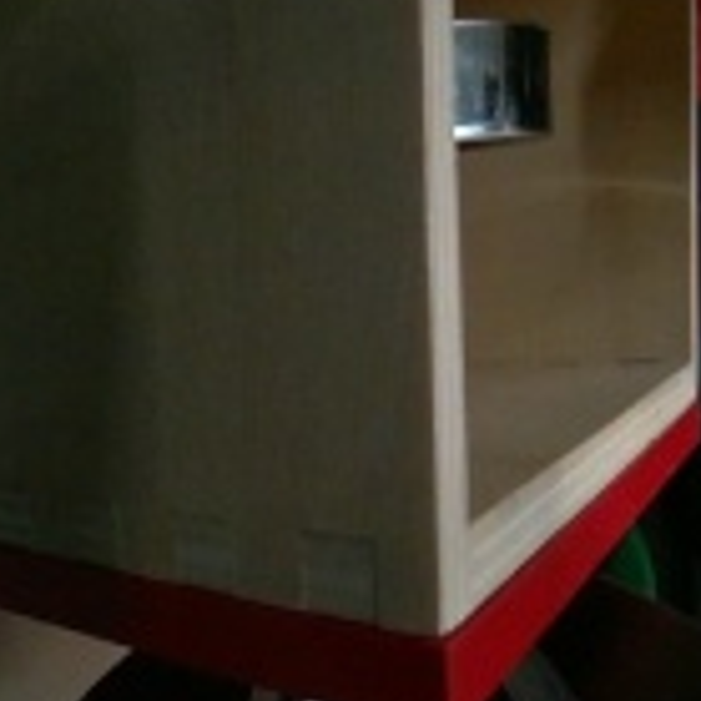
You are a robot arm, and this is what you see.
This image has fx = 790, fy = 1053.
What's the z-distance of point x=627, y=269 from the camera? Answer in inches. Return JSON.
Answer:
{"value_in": 5.1}
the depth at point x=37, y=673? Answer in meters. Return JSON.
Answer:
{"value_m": 0.111}
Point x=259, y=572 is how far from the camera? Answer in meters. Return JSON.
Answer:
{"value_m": 0.065}
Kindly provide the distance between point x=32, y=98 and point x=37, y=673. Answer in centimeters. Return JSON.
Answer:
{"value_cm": 6.6}
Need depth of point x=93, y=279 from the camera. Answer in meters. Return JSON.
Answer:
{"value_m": 0.073}
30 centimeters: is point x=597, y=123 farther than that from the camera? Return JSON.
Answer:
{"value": false}
